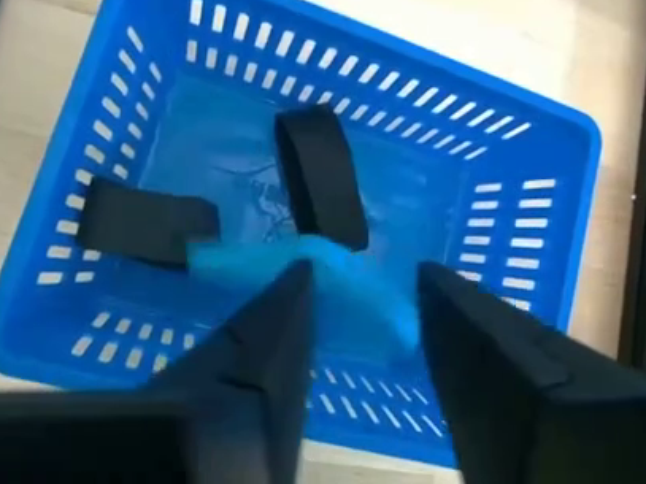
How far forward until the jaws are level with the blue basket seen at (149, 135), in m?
0.080 metres
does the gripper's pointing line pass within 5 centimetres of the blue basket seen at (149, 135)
no
